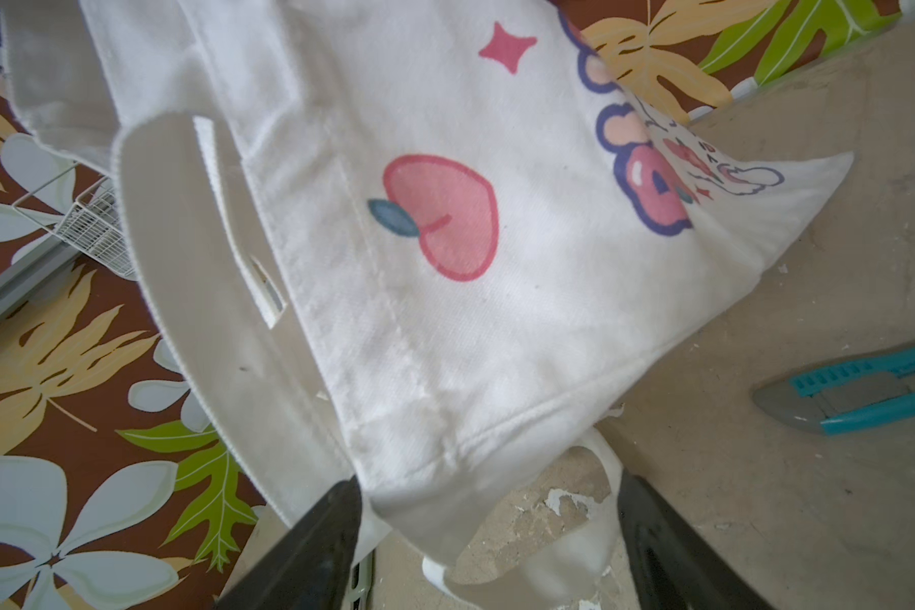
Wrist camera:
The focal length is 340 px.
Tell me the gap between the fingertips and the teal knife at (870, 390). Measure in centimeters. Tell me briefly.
Roughly 21.4 cm.
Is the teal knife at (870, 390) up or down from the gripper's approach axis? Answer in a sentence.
Move down.
